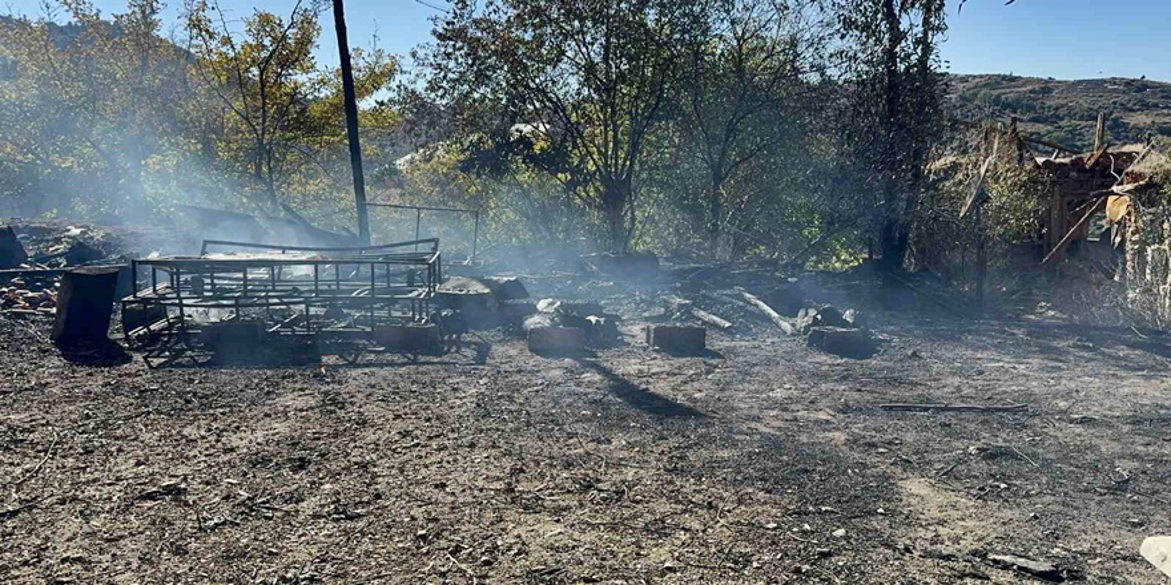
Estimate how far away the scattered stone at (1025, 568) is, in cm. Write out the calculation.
Edges: (986, 558), (1065, 575)
True span ≈ 38.8 cm
Apparent span = √((1065 − 986)² + (575 − 558)²) = 81 px
Focal length ≈ 820 px
Depth = focal length × true span ÷ apparent span = 820 × 38.8 ÷ 81 = 392.8 cm
